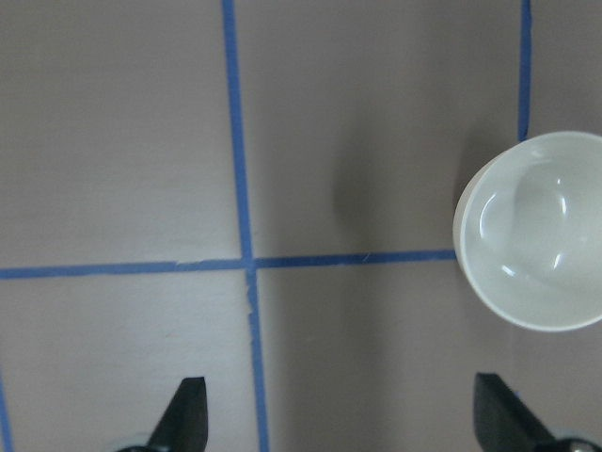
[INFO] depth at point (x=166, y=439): 11.1 centimetres.
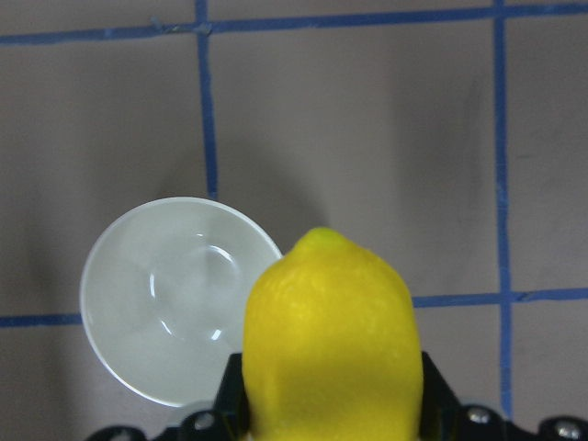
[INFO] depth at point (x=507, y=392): 37.8 centimetres.
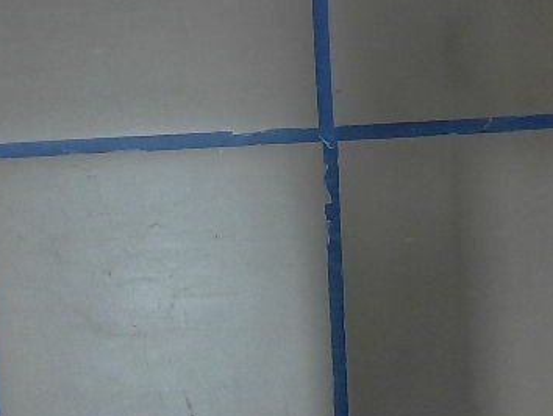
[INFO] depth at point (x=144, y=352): 50.0 centimetres.
